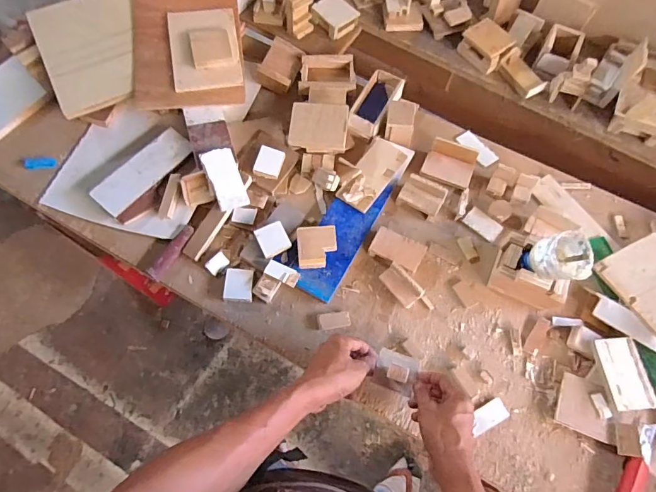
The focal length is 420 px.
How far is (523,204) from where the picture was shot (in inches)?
29.05

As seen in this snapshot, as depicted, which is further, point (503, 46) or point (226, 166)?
point (503, 46)

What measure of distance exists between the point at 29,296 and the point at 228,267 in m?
1.149

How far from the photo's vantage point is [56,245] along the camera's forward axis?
58.48 inches

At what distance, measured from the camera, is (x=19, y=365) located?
1335mm

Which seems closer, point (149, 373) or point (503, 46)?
point (503, 46)

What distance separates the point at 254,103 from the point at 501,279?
549 mm

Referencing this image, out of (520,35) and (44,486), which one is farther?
(44,486)

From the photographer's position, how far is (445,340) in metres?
0.663

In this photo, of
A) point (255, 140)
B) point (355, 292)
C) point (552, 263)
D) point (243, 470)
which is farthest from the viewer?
point (255, 140)

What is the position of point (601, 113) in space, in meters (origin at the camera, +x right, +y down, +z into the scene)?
(0.500, -0.242, 0.791)

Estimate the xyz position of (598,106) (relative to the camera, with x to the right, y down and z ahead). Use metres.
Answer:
(0.494, -0.254, 0.791)

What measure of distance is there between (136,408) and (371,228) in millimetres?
1050

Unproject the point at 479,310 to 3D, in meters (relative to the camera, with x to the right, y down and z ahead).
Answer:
(0.240, 0.103, 0.679)

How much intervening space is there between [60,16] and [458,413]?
932 mm

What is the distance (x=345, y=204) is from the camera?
28.49 inches

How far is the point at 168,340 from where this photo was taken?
1.396 metres

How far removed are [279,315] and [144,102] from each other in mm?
438

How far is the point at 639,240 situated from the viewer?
0.703m

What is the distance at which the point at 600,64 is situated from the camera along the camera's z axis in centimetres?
81.5

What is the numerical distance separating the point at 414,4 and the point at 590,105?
1.287 feet

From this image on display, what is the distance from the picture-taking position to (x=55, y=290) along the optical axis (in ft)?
4.746

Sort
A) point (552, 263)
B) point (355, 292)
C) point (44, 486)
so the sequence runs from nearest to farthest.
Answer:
point (552, 263) < point (355, 292) < point (44, 486)
